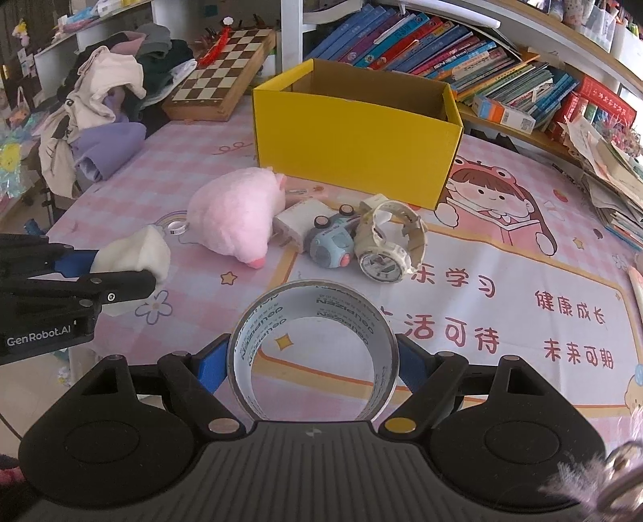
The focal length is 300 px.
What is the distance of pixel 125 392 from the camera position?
6.1 cm

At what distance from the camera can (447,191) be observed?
37.9cm

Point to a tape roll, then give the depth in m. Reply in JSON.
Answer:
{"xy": [314, 345], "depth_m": 0.237}

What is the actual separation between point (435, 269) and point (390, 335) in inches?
7.48

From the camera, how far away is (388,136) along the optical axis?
289 mm

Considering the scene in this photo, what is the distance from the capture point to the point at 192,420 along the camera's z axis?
57 millimetres

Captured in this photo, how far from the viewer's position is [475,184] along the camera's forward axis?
0.397 meters

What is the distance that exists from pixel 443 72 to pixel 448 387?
687 mm

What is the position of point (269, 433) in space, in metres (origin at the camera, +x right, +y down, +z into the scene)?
(-0.008, 0.033, 0.054)

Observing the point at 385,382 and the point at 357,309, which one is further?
the point at 357,309

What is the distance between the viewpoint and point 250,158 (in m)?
0.414

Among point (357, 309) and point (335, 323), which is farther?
point (335, 323)

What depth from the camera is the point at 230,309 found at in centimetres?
25.6

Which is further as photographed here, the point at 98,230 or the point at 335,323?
the point at 98,230

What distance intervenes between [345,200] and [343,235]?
0.334ft

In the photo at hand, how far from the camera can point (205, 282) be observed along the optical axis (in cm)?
27.4

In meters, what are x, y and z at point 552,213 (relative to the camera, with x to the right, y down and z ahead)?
(0.401, -0.090, 0.373)

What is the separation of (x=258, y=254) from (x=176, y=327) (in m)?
0.099
